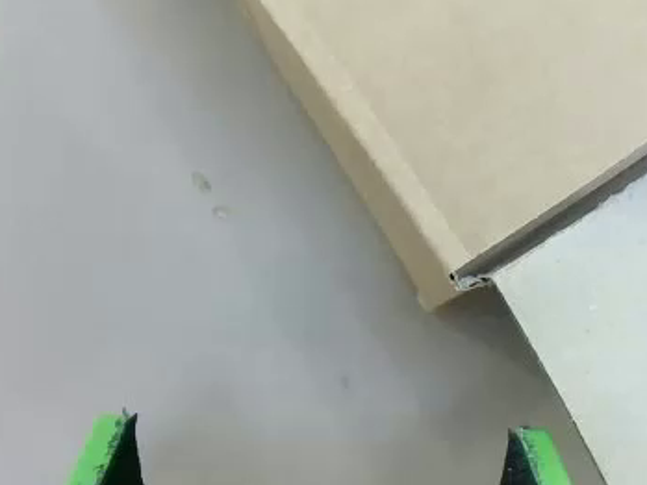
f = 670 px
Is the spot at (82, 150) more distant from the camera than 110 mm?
Yes.
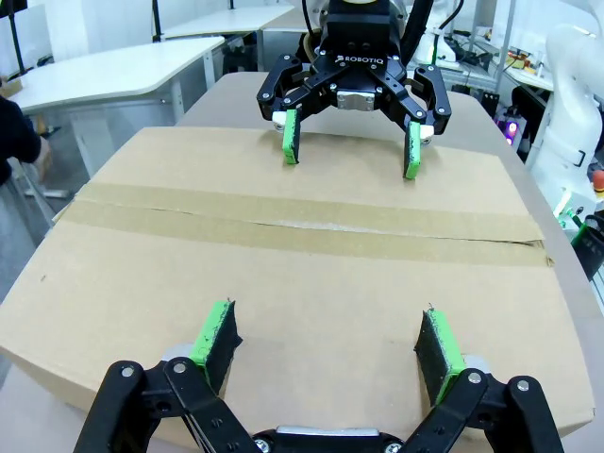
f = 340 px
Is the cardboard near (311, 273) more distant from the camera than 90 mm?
Yes.
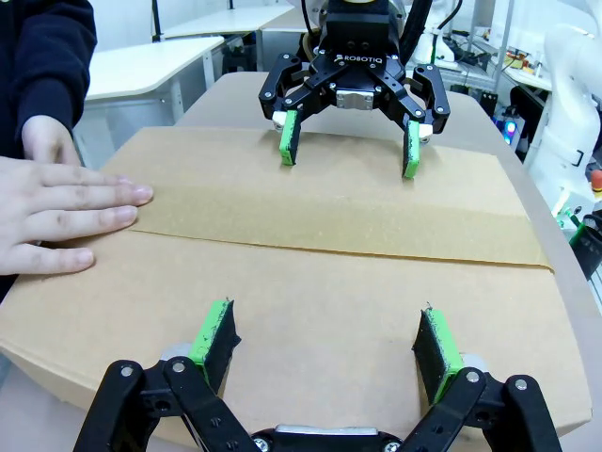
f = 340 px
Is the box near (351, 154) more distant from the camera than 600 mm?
No.
